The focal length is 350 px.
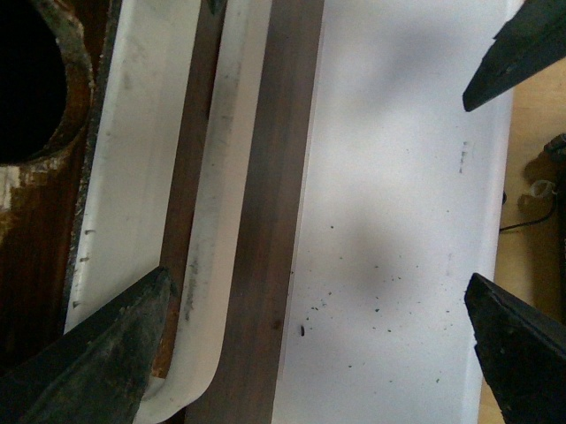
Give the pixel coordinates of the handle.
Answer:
(220, 221)

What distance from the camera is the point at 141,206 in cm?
10.0

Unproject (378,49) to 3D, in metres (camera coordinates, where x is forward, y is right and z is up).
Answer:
(0.247, 0.067, 0.118)

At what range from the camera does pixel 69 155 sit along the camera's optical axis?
0.311 ft

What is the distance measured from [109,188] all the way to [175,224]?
0.074 feet

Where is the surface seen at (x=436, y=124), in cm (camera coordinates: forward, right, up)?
(22.9, 10.0, 6.0)

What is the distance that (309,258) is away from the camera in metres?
0.246

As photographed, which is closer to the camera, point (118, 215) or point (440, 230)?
point (118, 215)

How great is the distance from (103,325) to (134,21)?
77 mm

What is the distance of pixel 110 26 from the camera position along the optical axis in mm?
90

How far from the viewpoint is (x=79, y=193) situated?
0.296 ft

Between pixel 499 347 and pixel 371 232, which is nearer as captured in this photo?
pixel 499 347

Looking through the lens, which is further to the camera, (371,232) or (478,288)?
(371,232)

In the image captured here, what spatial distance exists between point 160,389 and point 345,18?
0.263 metres

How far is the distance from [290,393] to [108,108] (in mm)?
218

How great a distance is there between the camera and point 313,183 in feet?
0.823

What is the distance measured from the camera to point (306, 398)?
0.236 metres

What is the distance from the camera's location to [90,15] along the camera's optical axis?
0.095m
